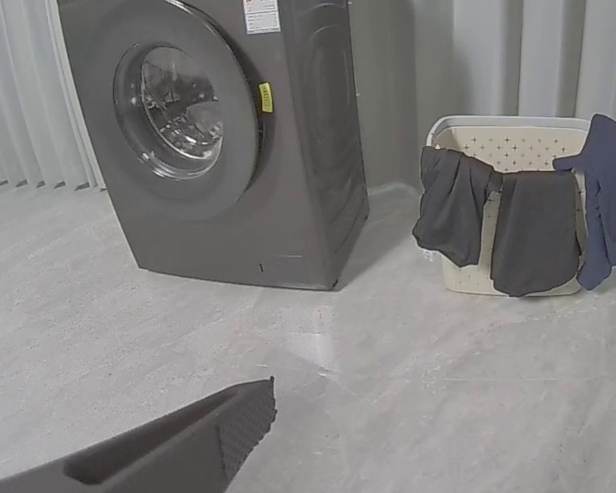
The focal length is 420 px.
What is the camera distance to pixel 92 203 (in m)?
1.79

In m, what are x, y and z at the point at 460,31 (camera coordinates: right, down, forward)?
(0.425, -0.641, 1.081)

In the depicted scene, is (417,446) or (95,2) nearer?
(417,446)

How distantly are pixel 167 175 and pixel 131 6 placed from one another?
37.2 cm

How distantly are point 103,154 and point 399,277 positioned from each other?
0.78 meters

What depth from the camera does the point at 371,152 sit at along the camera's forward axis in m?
1.34

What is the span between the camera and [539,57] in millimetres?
993

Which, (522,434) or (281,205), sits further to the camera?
(281,205)

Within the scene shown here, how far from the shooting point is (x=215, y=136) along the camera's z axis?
97.6 cm

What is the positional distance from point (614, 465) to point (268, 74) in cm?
89.9

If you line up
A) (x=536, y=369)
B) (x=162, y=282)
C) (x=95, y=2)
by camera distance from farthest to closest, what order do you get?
(x=162, y=282) → (x=95, y=2) → (x=536, y=369)

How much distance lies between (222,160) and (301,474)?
593 millimetres

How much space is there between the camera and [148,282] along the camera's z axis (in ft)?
4.03

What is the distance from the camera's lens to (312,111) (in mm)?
840

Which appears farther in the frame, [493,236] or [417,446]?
[493,236]

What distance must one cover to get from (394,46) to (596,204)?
2.636 ft

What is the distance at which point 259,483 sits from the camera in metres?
0.68

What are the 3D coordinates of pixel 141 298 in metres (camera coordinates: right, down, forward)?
(-0.452, 0.145, 1.171)

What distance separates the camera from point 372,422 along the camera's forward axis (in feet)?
2.38

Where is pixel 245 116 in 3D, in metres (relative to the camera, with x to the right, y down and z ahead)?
(-0.122, -0.234, 0.774)

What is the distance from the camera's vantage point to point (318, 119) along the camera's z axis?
875 mm

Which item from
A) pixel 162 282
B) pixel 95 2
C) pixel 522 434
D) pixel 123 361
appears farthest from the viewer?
pixel 162 282

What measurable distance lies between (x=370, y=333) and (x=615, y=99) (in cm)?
96.8
